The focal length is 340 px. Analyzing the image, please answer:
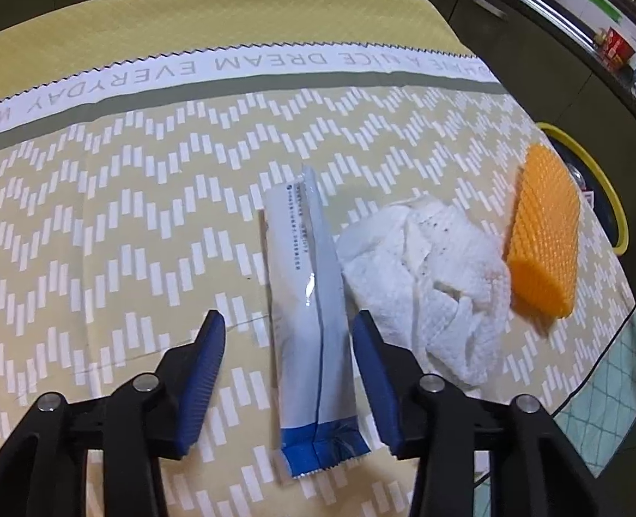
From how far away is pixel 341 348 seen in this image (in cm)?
12.7

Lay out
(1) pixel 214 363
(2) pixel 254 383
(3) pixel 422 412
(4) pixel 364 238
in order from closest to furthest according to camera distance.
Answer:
(3) pixel 422 412 < (1) pixel 214 363 < (2) pixel 254 383 < (4) pixel 364 238

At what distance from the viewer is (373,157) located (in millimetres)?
203

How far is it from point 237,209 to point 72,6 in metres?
0.334

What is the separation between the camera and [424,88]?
0.262m

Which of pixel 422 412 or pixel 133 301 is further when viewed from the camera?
pixel 133 301

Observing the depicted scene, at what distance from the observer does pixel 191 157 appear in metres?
0.174

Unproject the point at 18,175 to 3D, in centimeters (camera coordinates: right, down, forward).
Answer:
(-18.5, -4.9, 14.1)

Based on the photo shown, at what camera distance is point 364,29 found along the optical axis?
29.7cm

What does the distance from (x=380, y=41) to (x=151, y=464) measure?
1.219 feet

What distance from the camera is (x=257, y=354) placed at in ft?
0.446

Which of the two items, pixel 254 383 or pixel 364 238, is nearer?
pixel 254 383

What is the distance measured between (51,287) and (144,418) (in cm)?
10.8

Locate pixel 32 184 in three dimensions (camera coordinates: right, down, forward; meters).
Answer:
(-0.168, -0.042, 0.142)

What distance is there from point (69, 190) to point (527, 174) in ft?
0.989

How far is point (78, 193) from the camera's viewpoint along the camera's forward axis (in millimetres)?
147

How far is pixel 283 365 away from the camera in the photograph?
12.2cm

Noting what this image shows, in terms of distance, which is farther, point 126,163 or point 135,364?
point 126,163

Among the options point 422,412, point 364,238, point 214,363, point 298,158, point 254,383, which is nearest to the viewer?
point 422,412

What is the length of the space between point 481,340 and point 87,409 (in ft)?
0.521

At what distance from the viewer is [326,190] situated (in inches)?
7.23

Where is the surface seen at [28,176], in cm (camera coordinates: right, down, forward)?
(-17.6, -4.7, 14.3)

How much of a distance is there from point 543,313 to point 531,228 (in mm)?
56
